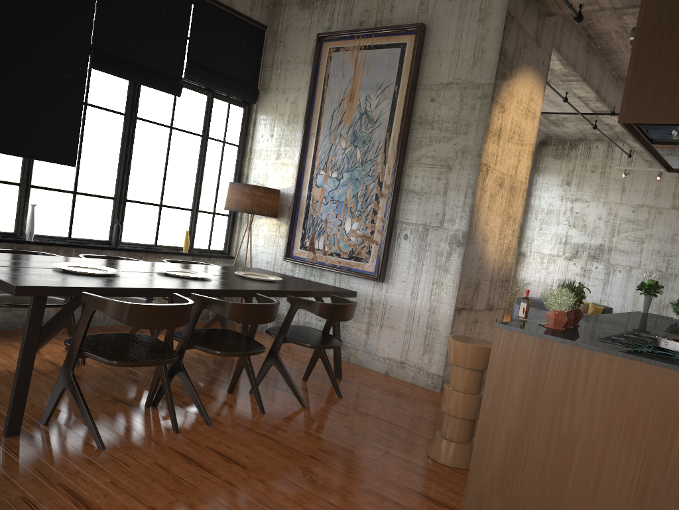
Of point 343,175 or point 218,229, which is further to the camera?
point 218,229

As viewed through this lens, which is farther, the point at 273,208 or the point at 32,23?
the point at 273,208

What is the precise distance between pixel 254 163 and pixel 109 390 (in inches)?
181

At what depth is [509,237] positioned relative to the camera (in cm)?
756

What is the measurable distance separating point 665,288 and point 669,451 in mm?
13998

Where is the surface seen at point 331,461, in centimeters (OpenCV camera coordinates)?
(-6, 136, 428)

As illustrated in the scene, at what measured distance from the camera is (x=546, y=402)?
11.2ft

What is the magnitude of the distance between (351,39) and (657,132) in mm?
5030

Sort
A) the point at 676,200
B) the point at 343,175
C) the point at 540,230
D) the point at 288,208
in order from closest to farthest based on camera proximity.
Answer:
1. the point at 343,175
2. the point at 288,208
3. the point at 676,200
4. the point at 540,230

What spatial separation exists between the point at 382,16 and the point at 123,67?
10.6ft

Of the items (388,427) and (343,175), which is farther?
(343,175)

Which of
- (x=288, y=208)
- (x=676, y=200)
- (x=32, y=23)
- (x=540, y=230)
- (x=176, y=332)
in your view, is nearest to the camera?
(x=176, y=332)

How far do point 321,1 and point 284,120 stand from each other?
5.46ft

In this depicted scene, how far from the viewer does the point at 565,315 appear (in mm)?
3795

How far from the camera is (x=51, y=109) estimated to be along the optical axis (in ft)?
21.2

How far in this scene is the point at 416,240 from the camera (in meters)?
7.01

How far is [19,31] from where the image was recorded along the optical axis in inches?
239

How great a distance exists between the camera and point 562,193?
55.6ft

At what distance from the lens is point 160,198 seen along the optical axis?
25.7ft

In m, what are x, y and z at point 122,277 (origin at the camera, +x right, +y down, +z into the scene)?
(-1.78, 0.03, 4.81)

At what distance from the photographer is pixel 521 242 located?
1763 cm

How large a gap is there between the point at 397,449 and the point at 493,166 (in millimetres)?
3618

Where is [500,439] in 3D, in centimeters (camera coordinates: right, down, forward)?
(98, 101, 358)
